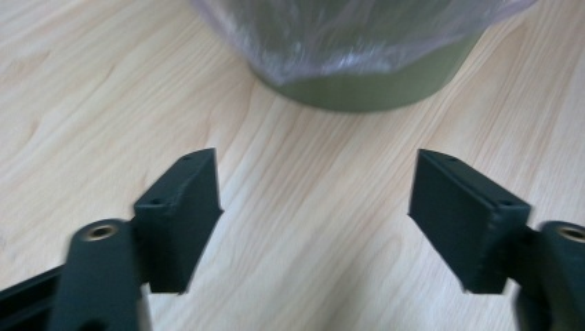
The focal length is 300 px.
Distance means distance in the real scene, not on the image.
* **est. distance the spot at (536, 284) to the spot at (391, 62):** 11 centimetres.
* **the spot at (536, 284) camera range:** 7 centimetres.
* **the spot at (298, 137) depth (from camera):** 18 centimetres.
* **the spot at (282, 105) distance from viewpoint:** 19 centimetres.
* **larger camera distance the spot at (512, 111) or the spot at (391, 62):** The spot at (512, 111).
* **estimated 3D distance, the spot at (282, 105) to the spot at (512, 111):** 14 centimetres.
* **the spot at (100, 122) camera distance:** 19 centimetres.
* **viewer distance to the spot at (10, 189):** 17 centimetres.
